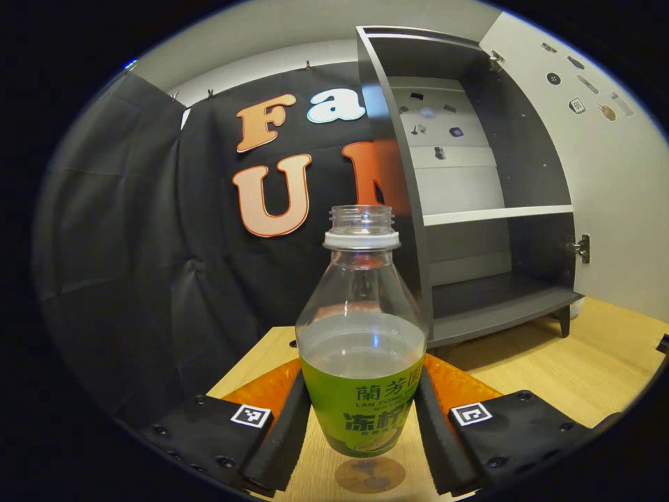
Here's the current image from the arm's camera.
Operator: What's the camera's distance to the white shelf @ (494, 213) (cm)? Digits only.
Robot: 26.4
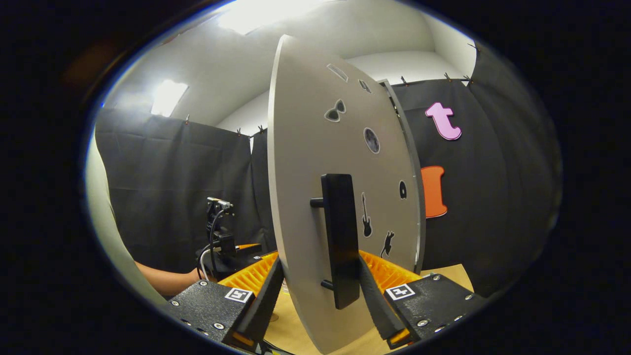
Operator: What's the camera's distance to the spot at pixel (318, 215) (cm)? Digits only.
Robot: 13.6
